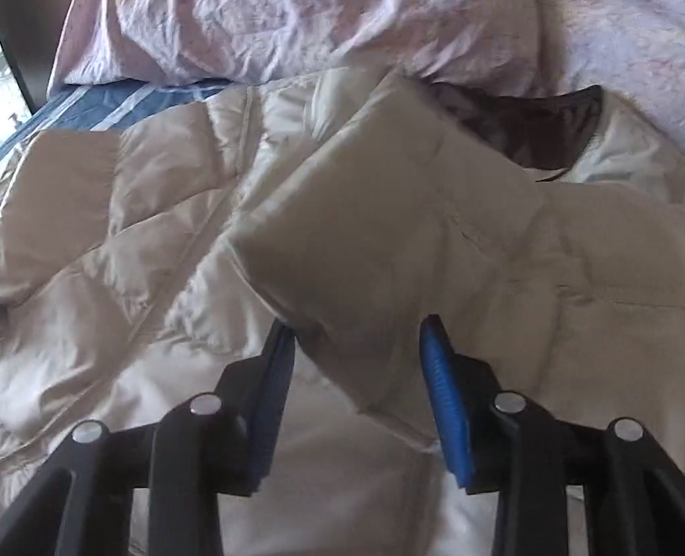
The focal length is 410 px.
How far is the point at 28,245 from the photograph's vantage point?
0.666 ft

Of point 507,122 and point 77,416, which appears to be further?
point 507,122

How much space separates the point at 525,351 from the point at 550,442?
0.301ft

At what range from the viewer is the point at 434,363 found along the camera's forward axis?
10.3cm

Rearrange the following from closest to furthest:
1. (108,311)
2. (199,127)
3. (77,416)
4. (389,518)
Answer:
(389,518), (77,416), (108,311), (199,127)

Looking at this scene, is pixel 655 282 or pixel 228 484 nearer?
pixel 228 484

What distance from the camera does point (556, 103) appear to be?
0.262 meters

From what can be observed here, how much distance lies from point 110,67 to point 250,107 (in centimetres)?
24.6

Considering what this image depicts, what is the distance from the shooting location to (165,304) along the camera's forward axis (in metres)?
0.198

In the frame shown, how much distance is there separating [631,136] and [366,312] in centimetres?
24.1

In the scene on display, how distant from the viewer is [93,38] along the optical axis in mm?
385

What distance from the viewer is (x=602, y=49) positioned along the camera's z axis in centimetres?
22.7

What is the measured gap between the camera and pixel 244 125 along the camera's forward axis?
28.5 cm

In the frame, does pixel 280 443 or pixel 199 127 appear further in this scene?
pixel 199 127

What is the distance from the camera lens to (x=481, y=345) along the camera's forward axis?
0.502 feet

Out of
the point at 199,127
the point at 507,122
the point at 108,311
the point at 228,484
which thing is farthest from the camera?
the point at 199,127

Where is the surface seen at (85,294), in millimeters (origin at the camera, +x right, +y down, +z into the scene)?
(-144, 14, 195)

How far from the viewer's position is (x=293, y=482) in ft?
0.437

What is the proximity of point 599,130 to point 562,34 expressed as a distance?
0.090 metres

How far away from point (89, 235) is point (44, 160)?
103mm

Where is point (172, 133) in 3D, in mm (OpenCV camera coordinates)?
(-136, -110, 285)

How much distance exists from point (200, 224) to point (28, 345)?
0.438 feet

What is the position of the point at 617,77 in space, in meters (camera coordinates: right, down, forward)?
(0.213, -0.148, 0.230)
